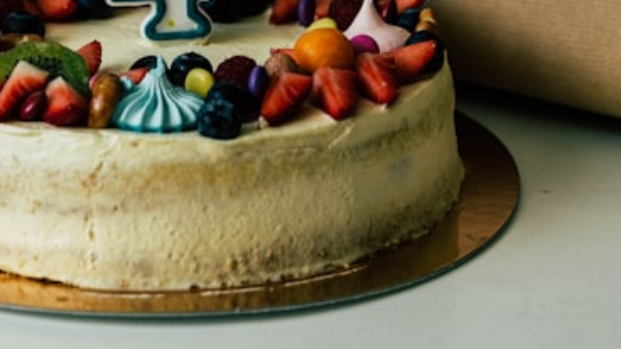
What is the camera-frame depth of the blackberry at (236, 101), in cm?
72.3
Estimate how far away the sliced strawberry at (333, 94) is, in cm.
73.8
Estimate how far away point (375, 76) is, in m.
0.753
